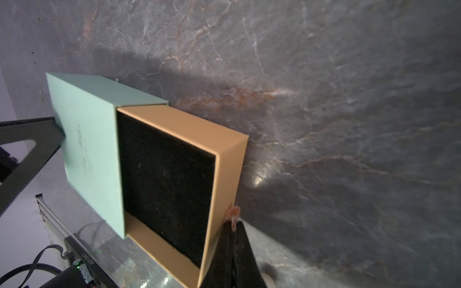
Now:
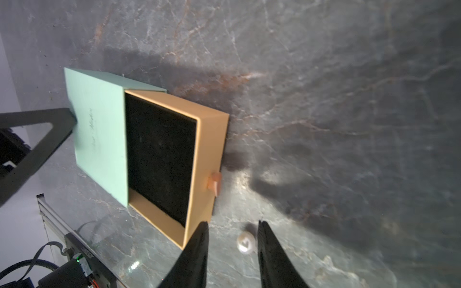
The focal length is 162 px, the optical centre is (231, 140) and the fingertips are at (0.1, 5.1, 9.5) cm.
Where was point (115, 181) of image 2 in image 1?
[110, 208]
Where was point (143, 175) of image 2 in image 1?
[144, 203]
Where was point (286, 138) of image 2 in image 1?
[323, 176]
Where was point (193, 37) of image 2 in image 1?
[201, 39]
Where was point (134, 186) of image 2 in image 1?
[133, 213]
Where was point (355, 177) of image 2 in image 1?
[421, 236]
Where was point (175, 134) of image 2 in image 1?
[185, 167]
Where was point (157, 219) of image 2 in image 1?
[162, 255]
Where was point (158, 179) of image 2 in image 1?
[163, 211]
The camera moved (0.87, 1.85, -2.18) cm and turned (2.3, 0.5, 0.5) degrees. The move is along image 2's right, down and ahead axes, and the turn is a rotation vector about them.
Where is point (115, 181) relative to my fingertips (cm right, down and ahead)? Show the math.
In image 1: (110, 208)
Lens distortion: small
With the camera's turn undone = (110, 208) rotated by (-2.3, -0.5, -0.5) degrees = (106, 217)
Parallax in y = 217 - 181 = 36 px
Pixels from centre = 217 - 140 = 77 px
Depth = (focal length * move down - pixels from centre * move ahead) / parallax = (162 * 1.85 - 77 * (-2.18)) / 36 = (299.7 - (-167.86)) / 36 = 467.56 / 36 = 13.0 cm
Right of the camera ≈ -9.3 cm
Down from the camera ≈ 3.1 cm
Offset = (right, down, depth) - fingertips = (-9.3, 3.1, 13.0) - (0.1, 5.1, 9.5) = (-9.4, -2.0, 3.5) cm
Between the fingers? no
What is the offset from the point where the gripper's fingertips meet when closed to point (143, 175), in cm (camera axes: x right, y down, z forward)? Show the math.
In image 1: (144, 203)
Lens distortion: small
With the camera's turn undone = (144, 203) rotated by (-2.3, -0.5, -0.5) degrees = (141, 212)
Parallax in y = 212 - 175 = 37 px
Pixels from centre = 212 - 140 = 72 px
Depth = (focal length * move down - pixels from centre * move ahead) / parallax = (162 * 1.85 - 72 * (-2.18)) / 37 = (299.7 - (-156.96)) / 37 = 456.66 / 37 = 12.3 cm
Right of the camera ≈ -6.6 cm
Down from the camera ≈ 2.5 cm
Offset = (right, down, depth) - fingertips = (-6.6, 2.5, 12.3) - (0.1, 5.1, 9.5) = (-6.7, -2.6, 2.8) cm
Between the fingers? no
